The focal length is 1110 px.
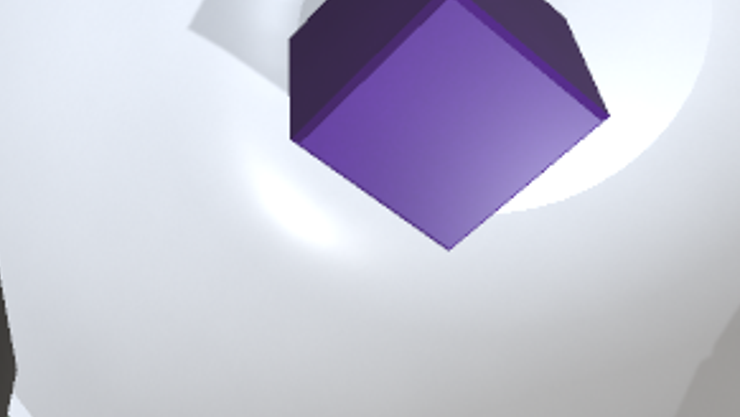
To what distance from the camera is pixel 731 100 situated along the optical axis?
19.0 centimetres

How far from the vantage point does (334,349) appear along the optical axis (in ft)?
0.661

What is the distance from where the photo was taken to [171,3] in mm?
164

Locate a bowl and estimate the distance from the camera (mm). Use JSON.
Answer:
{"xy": [644, 288], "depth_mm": 205}

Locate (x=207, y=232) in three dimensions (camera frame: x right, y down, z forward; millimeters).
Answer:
(-28, 4, 187)

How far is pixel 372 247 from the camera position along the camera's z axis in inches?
7.99

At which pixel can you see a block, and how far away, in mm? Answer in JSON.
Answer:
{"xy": [438, 80], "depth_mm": 148}

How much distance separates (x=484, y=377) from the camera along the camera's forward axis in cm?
20.7

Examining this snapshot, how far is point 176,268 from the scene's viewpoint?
18.4cm

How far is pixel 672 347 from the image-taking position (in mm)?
203

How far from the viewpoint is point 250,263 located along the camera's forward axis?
0.635 feet
